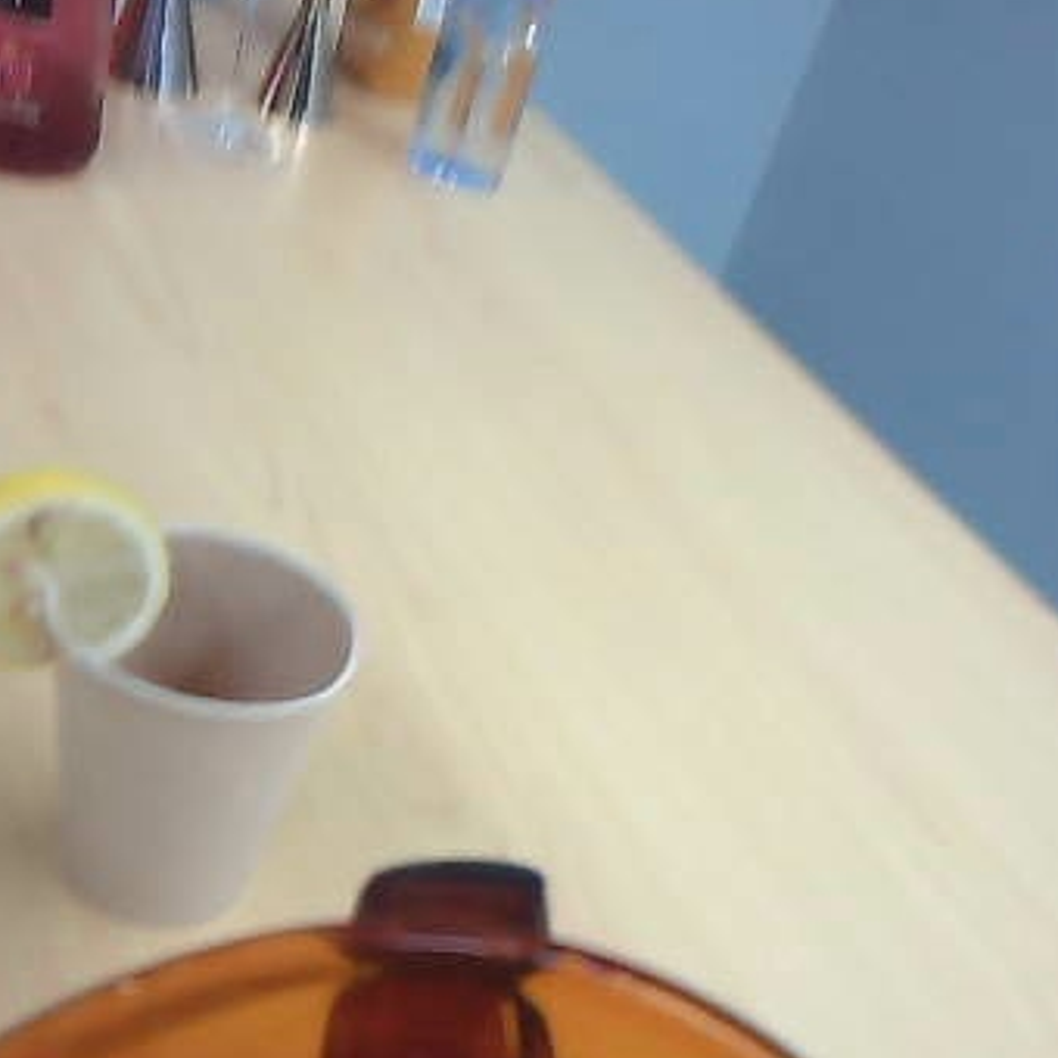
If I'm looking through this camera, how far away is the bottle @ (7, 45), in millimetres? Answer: It's 664 millimetres away.
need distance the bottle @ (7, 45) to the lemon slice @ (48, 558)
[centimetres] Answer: About 44.8 centimetres, straight-line.
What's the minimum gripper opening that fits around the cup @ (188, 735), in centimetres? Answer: 6.2 centimetres, roughly.
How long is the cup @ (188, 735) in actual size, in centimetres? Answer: That's around 10.7 centimetres.
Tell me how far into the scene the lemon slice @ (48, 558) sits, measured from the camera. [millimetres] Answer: Depth: 340 millimetres.
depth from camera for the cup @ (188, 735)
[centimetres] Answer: The camera is 33.4 centimetres from the cup @ (188, 735).
